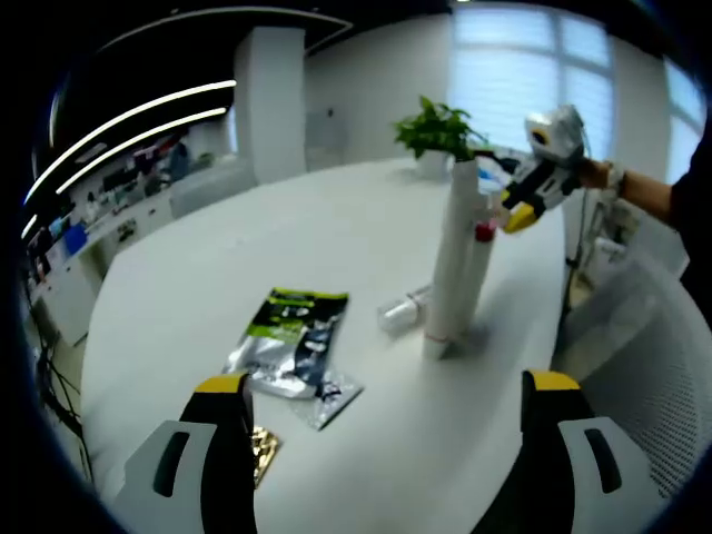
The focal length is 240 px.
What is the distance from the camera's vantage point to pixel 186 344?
0.226m

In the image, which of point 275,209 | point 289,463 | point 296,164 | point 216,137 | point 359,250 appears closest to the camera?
point 289,463

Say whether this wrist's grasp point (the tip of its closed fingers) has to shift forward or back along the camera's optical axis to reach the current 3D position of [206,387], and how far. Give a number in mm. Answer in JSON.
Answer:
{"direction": "back", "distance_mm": 52}

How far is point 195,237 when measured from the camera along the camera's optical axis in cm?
51.4

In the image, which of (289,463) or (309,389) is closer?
(289,463)

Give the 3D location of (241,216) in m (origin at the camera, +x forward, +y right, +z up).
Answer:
(0.615, -0.415, 0.174)

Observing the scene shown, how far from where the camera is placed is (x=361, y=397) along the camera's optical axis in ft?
0.643

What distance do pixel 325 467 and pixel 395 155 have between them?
2.765 m

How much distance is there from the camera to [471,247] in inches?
6.71

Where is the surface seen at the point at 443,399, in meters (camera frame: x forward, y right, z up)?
(0.191, 0.059, -0.116)

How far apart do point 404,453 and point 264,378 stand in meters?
0.151

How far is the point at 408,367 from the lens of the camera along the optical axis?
0.224 meters

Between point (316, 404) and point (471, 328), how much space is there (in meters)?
0.192

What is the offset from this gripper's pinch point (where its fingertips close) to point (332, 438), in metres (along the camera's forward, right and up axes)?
(0.036, -0.037, -0.088)

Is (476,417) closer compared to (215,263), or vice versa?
(476,417)

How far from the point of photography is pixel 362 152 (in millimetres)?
2659

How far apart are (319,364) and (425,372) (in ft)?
0.350

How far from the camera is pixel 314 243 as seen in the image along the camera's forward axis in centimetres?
44.7

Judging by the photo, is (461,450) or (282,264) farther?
(282,264)

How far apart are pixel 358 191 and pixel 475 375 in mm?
688

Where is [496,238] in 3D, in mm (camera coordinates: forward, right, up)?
(468, 257, 77)

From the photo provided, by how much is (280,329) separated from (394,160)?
57.33 inches

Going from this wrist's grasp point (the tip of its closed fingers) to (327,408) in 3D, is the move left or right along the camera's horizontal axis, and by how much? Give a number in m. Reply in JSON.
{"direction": "left", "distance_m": 0.043}

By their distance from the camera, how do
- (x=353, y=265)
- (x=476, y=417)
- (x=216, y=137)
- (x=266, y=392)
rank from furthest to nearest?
1. (x=216, y=137)
2. (x=353, y=265)
3. (x=266, y=392)
4. (x=476, y=417)

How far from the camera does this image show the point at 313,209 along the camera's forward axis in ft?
2.026

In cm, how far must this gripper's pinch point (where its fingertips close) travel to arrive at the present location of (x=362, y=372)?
10.8

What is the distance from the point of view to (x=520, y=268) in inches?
14.62
